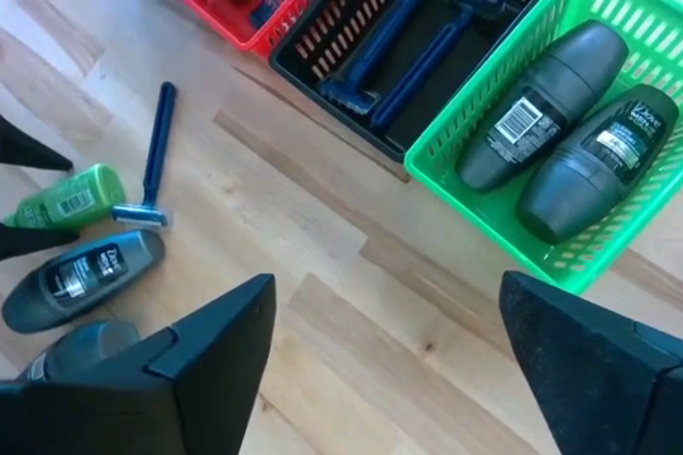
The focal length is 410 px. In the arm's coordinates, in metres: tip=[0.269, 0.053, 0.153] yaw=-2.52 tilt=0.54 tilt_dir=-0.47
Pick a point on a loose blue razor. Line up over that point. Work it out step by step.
Loose blue razor: at (156, 152)
Where the gripper would land: (443, 283)
Error right in the image ≈ -0.216 m
Error up in the image ≈ 0.100 m
Image right, in the arm's axes = (cos(yaw), sin(yaw)) = (cos(-2.52), sin(-2.52)) = (-0.813, -0.582)
Image up, in the arm's axes = (-sin(yaw), cos(yaw)) = (0.582, -0.813)
Move = error right · image right + error up · image up = -0.216 · (-0.813, -0.582) + 0.100 · (0.582, -0.813) = (0.234, 0.044) m
Target = tip + move = (0.269, 0.053) + (0.234, 0.044) = (0.503, 0.097) m
Distance to move = √(0.234² + 0.044²) = 0.238 m
Lined up already (within 0.02 m)? 0.238 ≥ 0.02, so no
